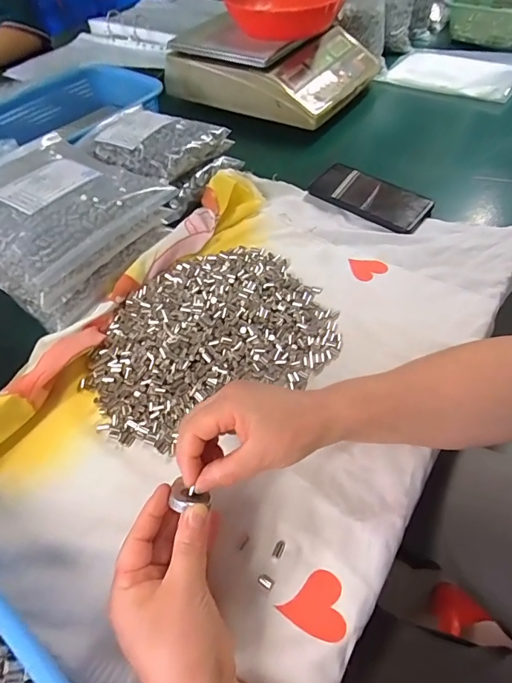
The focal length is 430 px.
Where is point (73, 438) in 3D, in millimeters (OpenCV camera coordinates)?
(-170, 91, 411)

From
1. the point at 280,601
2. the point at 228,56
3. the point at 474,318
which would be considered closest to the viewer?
the point at 280,601

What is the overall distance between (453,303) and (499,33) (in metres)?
0.745

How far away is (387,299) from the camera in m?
0.476

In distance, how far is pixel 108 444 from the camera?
40.1cm

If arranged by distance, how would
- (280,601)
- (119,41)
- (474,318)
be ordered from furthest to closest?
(119,41), (474,318), (280,601)

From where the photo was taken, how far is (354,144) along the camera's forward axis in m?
0.738

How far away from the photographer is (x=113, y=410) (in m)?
0.419

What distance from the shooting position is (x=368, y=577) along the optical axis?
0.308 metres

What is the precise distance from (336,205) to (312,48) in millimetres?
349

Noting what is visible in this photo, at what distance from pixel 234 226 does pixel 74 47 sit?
843 millimetres

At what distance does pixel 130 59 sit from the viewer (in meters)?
1.039

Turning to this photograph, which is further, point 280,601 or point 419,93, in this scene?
point 419,93

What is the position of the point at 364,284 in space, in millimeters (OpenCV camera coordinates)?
(128, -66, 500)

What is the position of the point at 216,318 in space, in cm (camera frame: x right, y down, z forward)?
(-4.1, -2.3, 45.1)

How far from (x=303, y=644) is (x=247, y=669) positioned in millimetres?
40

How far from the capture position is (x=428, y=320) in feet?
1.474

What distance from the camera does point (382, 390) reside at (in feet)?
1.073

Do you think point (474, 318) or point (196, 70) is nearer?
point (474, 318)

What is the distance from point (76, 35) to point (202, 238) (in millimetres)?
948

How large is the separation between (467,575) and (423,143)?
2.161 ft

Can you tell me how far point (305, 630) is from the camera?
0.293m

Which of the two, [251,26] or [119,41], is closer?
[251,26]
